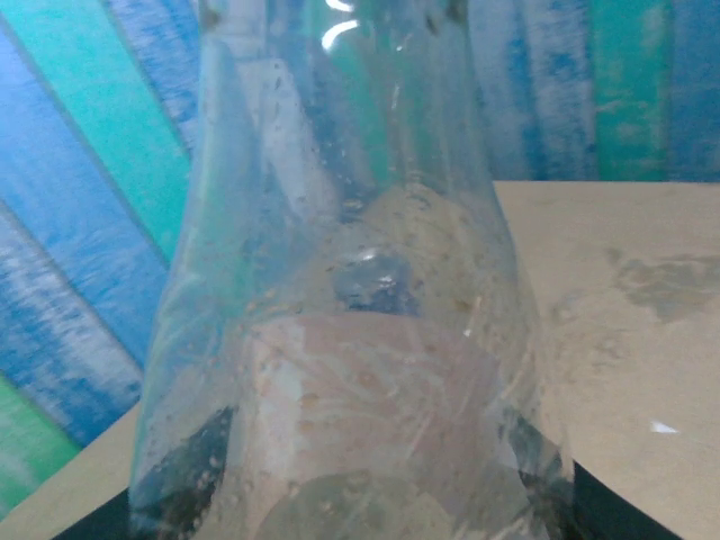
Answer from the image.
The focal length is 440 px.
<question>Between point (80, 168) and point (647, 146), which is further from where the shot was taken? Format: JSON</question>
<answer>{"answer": "point (647, 146)"}</answer>
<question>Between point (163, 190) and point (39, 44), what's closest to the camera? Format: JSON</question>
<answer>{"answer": "point (39, 44)"}</answer>
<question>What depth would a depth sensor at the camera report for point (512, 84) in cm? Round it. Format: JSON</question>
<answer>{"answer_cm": 63}</answer>
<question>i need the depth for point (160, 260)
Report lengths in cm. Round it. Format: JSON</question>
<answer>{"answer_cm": 52}</answer>
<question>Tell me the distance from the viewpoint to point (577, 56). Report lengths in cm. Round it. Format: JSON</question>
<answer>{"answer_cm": 55}</answer>
